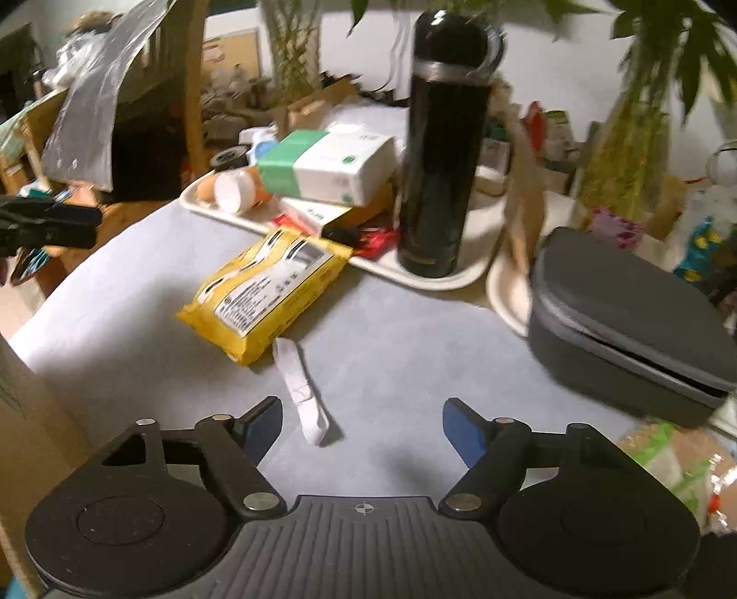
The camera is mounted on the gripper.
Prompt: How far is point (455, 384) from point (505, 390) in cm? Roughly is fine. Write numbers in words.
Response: four centimetres

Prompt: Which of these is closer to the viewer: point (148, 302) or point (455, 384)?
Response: point (455, 384)

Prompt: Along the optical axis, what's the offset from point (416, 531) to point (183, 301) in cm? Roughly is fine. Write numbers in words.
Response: twenty-seven centimetres

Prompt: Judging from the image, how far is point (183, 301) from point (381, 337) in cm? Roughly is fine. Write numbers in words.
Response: twenty centimetres

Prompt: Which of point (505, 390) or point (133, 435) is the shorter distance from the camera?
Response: point (133, 435)

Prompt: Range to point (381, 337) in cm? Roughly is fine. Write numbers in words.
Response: twenty-eight centimetres

